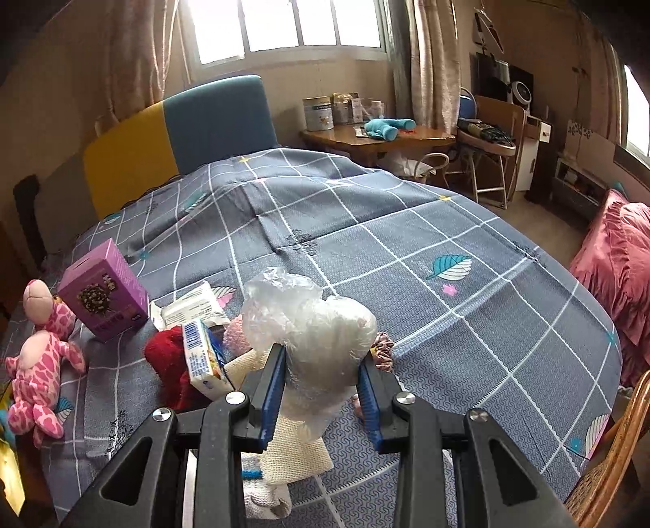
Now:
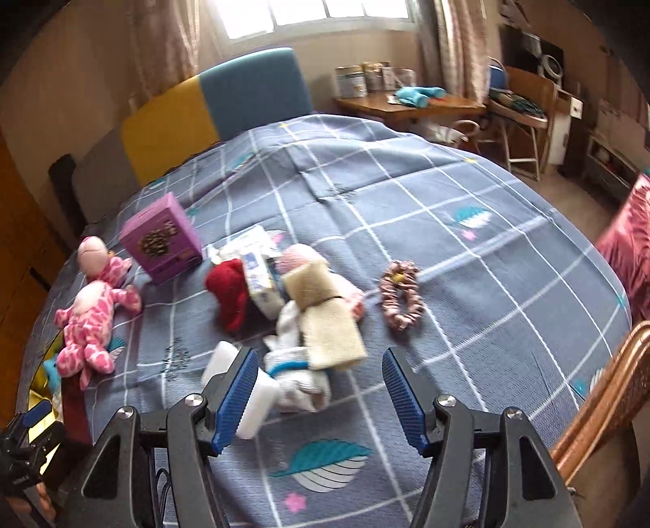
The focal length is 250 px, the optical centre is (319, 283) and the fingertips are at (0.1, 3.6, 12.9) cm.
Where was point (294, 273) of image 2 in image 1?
[237, 363]
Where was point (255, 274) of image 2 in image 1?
[195, 354]
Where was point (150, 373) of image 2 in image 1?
[97, 449]
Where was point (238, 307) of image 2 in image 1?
[181, 388]
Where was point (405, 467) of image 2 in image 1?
out of view
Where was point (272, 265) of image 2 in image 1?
[219, 335]
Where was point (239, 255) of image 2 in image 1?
[181, 321]
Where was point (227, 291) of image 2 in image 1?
[167, 369]
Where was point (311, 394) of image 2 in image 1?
[270, 507]
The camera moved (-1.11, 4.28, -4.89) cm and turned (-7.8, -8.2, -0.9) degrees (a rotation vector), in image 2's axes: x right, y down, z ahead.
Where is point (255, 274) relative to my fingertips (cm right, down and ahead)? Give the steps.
Same point in image 1: (195, 354)
Lens distortion: too large to triangulate
Estimated depth ≈ 26.3 cm
Right of the camera ≈ -6.9 cm
Down from the camera ≈ -1.0 cm
From the fingertips = (right, down, depth) - fingertips = (-6.9, -1.0, 26.3) - (0.1, 3.6, 12.9) = (-7.0, -4.6, 13.4) cm
Is that point where the fingertips would close? no
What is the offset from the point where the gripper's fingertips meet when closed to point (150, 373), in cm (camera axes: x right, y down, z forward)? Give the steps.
Same point in image 1: (97, 449)
Lens distortion: too large to triangulate
Estimated depth ≈ 25.1 cm
Right of the camera ≈ -21.6 cm
Down from the camera ≈ 11.4 cm
From the fingertips = (right, down, depth) - fingertips = (-21.6, 11.4, 25.1) - (0.1, 3.6, 12.9) = (-21.7, 7.8, 12.2) cm
Is that point where the fingertips would close? no
